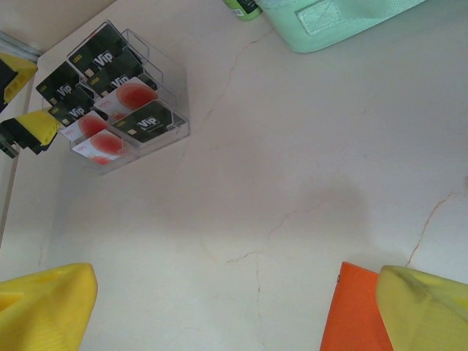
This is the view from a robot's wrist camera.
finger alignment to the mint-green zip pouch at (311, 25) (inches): 2.6 right and 3.1 up
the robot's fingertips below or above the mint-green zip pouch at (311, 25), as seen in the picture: below
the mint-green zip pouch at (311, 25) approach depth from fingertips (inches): 8.7
